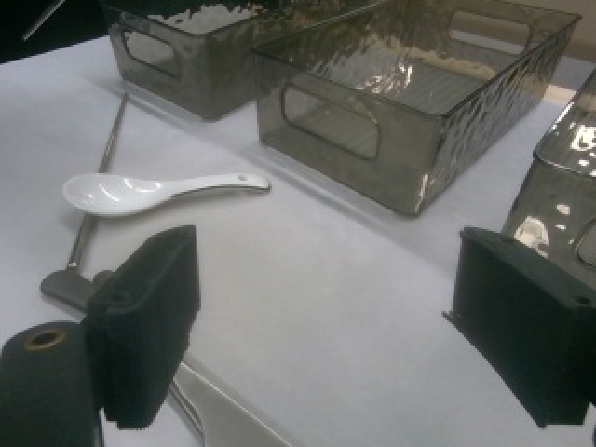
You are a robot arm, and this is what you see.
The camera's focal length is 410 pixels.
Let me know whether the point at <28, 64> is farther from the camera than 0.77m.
No.
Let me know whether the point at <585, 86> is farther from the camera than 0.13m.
Yes.
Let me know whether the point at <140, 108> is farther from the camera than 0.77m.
No.
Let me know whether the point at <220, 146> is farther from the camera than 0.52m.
No.
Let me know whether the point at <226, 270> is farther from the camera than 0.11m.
Yes.
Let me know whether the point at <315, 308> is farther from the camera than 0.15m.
Yes.
